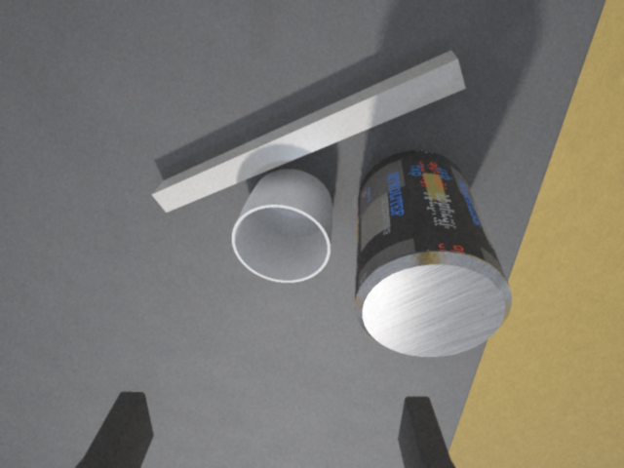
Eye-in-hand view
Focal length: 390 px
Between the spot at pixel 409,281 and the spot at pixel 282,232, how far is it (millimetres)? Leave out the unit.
147
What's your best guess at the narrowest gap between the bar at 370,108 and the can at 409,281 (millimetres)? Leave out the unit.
29
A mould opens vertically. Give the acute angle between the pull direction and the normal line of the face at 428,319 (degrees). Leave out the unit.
0
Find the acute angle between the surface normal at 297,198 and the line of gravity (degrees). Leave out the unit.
89
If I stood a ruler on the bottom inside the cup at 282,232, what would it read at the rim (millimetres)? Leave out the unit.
47
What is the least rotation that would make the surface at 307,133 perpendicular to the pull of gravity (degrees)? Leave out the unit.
1
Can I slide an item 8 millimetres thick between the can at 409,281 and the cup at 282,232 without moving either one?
yep
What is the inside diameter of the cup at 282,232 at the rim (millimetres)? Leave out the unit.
61
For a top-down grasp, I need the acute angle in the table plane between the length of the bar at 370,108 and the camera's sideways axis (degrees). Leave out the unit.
27
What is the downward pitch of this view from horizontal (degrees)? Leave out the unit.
52
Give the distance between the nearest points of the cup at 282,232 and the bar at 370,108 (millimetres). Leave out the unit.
9
